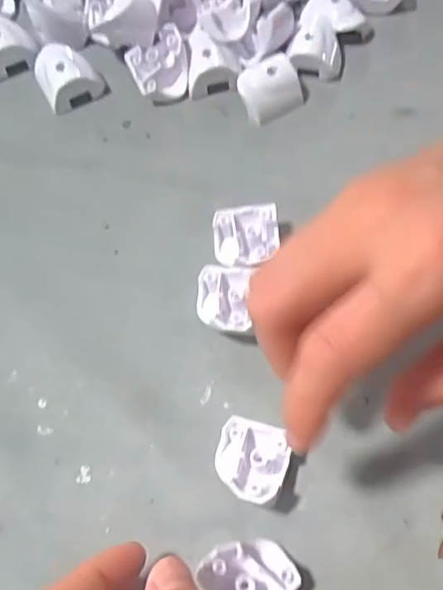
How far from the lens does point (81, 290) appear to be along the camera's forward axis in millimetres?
276

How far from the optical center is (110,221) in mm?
294

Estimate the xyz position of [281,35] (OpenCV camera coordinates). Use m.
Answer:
(0.034, -0.135, 0.317)

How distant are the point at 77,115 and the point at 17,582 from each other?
238 millimetres

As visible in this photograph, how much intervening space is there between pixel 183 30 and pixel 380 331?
25.5 cm

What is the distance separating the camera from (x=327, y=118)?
0.312 meters

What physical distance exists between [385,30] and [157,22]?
129mm

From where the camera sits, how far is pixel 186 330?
10.28 inches

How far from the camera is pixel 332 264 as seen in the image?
0.530ft

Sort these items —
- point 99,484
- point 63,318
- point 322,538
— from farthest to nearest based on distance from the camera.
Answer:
point 63,318, point 99,484, point 322,538

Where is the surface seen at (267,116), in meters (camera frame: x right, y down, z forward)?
(0.026, -0.092, 0.310)

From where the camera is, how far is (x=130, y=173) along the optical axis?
306mm

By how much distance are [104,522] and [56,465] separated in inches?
1.34

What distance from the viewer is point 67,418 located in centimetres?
24.7

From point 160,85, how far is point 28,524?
23.2cm

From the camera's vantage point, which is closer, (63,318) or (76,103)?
(63,318)

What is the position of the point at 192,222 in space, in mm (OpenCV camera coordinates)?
(-13, -34, 289)

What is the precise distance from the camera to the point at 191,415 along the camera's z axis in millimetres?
241

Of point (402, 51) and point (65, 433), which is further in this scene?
point (402, 51)

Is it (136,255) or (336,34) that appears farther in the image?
(336,34)

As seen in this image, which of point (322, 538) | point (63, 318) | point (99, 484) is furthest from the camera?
point (63, 318)

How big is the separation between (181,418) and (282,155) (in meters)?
0.151

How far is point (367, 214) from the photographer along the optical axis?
6.40 inches
